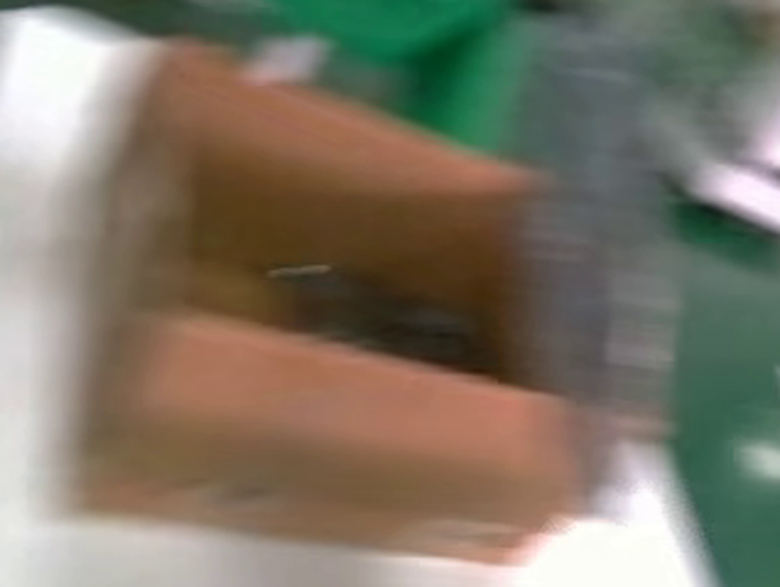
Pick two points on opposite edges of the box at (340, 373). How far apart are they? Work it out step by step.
Real size ≈ 29.0 cm
Opposite edges: (318, 538), (376, 114)
Size in the image = √((376 - 318)² + (538 - 114)²) = 428 px
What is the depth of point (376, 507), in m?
0.59
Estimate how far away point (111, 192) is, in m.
0.58
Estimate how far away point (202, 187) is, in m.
0.67
